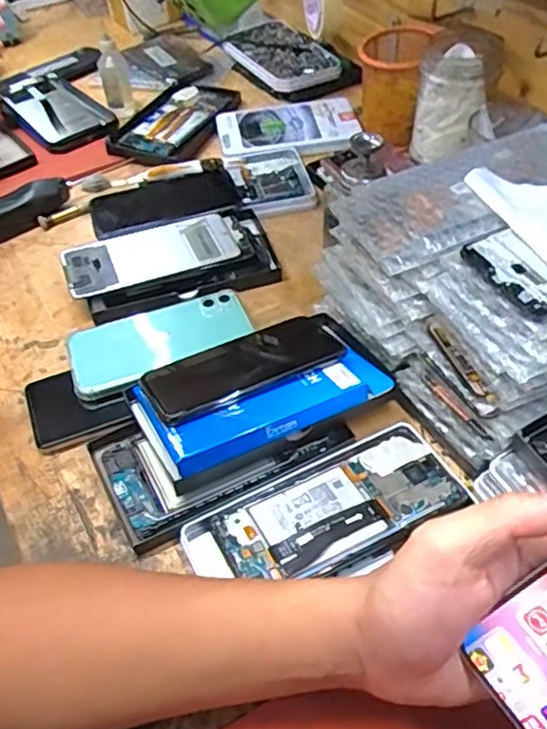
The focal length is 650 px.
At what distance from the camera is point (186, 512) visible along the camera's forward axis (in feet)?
1.382

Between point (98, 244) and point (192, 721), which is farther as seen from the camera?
point (98, 244)

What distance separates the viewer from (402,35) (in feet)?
2.385

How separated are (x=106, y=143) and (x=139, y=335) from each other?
0.321 meters

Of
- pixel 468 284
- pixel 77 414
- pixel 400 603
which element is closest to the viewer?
pixel 400 603

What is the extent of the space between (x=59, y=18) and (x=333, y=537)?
3.186 ft

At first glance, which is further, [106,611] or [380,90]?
[380,90]

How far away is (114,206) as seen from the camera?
65.5 cm

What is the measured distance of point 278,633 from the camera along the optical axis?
30.0cm

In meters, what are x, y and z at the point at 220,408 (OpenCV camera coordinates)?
(-0.036, 0.030, 0.432)

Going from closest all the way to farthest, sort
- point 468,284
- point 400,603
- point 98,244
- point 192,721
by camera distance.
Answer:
point 400,603, point 192,721, point 468,284, point 98,244

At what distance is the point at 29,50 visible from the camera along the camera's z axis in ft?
3.132

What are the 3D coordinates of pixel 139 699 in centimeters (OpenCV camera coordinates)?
(-6.6, 16.5, 31.0)

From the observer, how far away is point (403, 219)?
43.6 cm

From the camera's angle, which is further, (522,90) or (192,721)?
(522,90)

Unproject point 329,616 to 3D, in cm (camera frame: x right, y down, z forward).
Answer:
(2.5, 11.5, 29.1)

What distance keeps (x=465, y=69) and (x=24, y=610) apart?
567 millimetres

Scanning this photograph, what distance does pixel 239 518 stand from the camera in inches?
16.62

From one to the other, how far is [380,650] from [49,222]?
0.538m

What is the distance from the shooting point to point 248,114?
765 mm

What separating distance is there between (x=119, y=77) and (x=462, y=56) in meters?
0.411

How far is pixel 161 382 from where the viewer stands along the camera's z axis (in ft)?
1.565

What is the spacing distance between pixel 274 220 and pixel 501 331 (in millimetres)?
318
